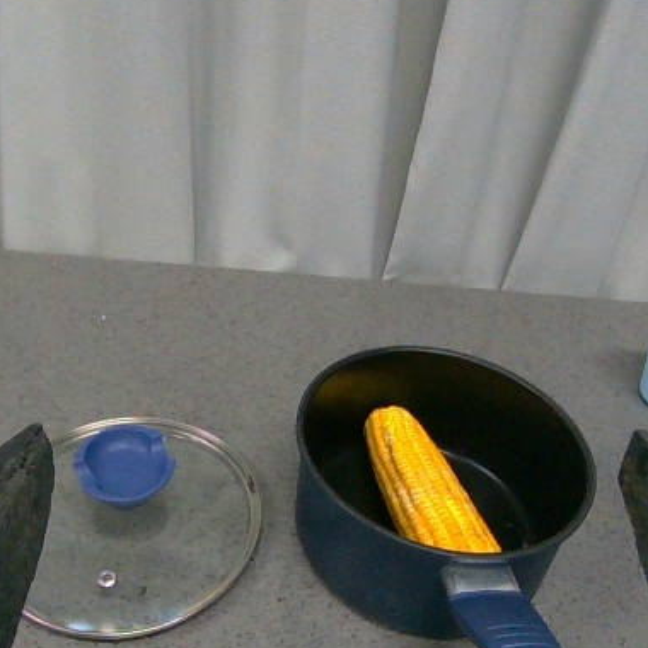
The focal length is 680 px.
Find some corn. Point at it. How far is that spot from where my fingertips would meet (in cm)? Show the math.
Where the fingertips would meet: at (338, 450), depth ≈ 10.2 cm
Corn: at (433, 512), depth ≈ 38.2 cm
Forward = object depth - fingertip depth = 38.2 - 10.2 = 28.0 cm
Right of the fingertips ≈ 8.2 cm
Down from the fingertips ≈ 8.6 cm
Distance = sqrt(forward^2 + right^2 + down^2) = sqrt(28.0^2 + 8.2^2 + 8.6^2) = 30.4 cm
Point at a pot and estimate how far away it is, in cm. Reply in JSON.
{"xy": [520, 459], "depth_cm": 45.0}
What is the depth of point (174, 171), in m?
0.660
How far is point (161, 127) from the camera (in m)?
0.635
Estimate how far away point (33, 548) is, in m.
0.091
